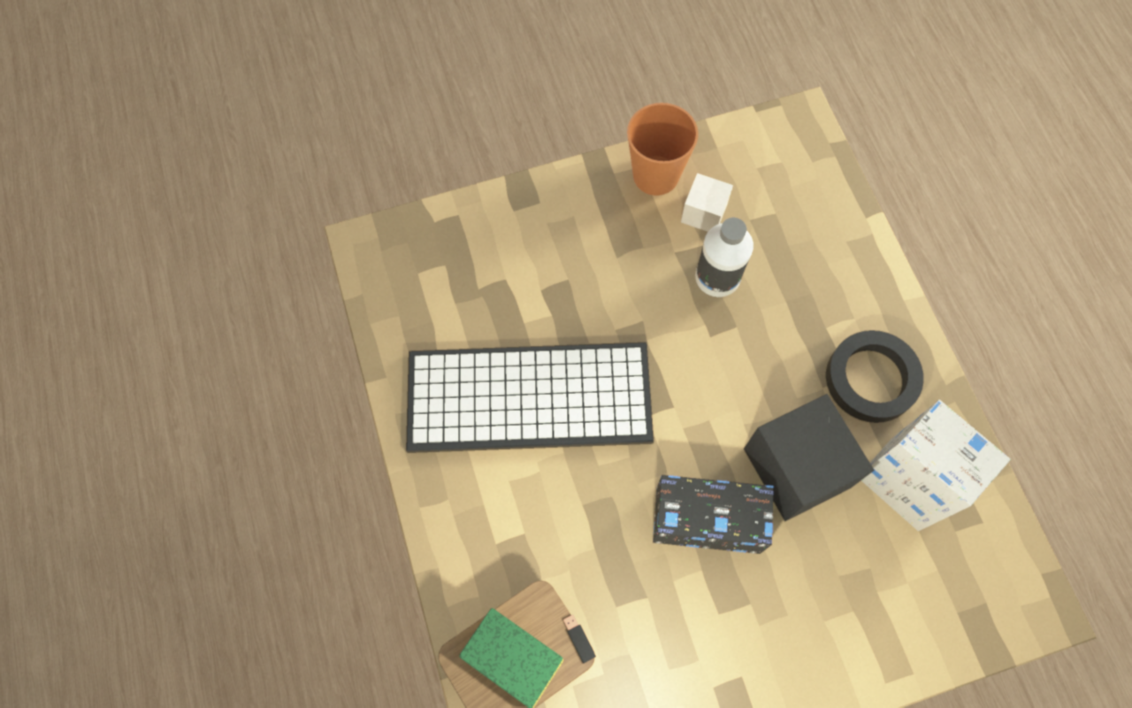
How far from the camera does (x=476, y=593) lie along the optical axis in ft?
3.48

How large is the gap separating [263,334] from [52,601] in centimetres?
69.1

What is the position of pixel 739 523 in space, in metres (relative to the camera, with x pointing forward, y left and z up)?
(1.016, -0.193, -0.188)

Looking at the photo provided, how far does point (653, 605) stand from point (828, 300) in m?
0.45

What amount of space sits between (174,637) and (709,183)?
4.661 ft

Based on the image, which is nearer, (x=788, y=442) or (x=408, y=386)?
(x=788, y=442)

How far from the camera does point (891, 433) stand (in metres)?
1.12

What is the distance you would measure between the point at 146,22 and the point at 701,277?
6.303 ft

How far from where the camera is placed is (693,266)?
3.953 feet

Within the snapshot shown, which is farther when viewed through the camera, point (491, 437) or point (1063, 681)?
point (1063, 681)

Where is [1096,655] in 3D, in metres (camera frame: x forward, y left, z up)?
(1.820, -1.054, -0.599)

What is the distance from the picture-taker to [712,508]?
1022 millimetres

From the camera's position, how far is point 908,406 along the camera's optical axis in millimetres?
1110

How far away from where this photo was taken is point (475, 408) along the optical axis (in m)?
1.12

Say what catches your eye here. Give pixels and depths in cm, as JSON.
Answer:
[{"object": "cube", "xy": [706, 203], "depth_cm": 118.2}]

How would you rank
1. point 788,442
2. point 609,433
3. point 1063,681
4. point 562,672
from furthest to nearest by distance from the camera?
point 1063,681
point 609,433
point 788,442
point 562,672

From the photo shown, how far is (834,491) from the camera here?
1014 mm

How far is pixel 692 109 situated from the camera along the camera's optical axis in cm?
227.9
